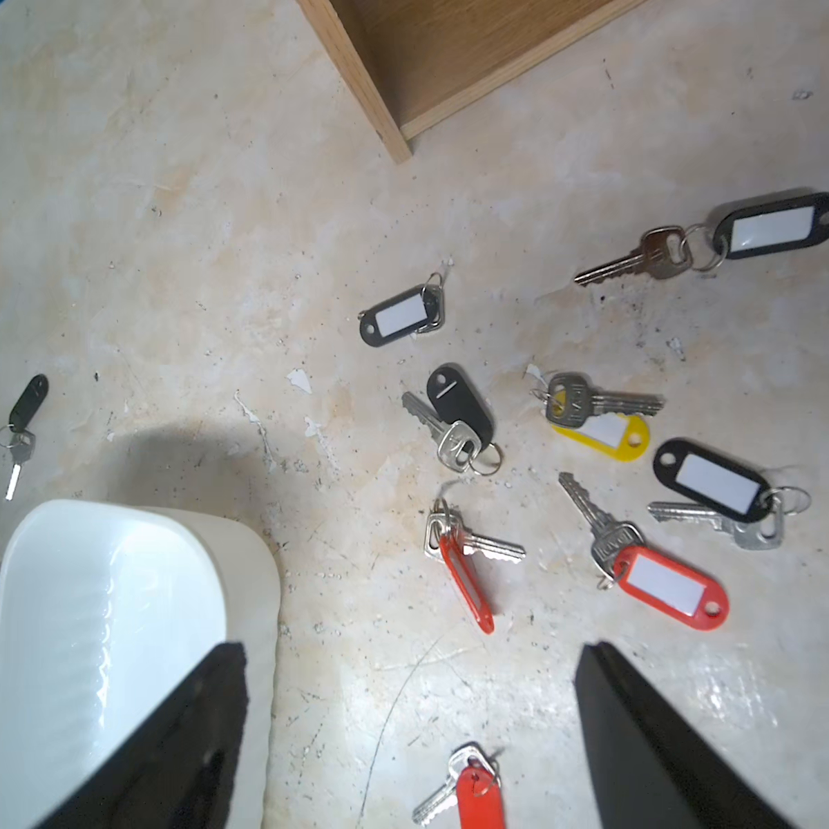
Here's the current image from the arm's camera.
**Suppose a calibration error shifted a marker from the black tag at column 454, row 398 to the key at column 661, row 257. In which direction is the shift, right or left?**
Right.

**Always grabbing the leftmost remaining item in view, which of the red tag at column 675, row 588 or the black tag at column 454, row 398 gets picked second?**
The red tag.

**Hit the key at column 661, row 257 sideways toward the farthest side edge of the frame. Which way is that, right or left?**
Left.

